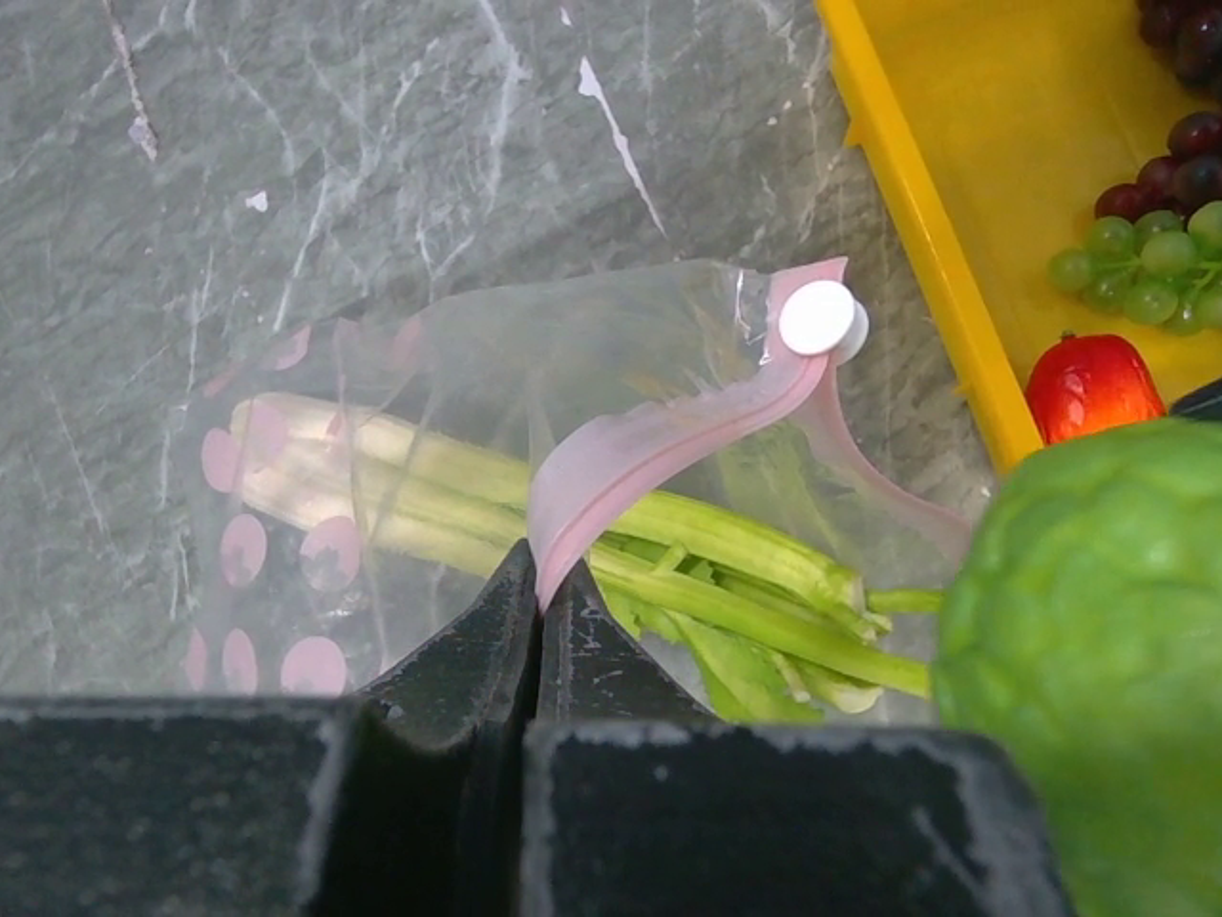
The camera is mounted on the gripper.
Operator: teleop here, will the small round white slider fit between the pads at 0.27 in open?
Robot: No
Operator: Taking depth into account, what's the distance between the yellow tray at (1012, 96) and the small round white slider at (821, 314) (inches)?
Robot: 11.6 in
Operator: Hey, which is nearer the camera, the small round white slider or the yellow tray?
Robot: The small round white slider
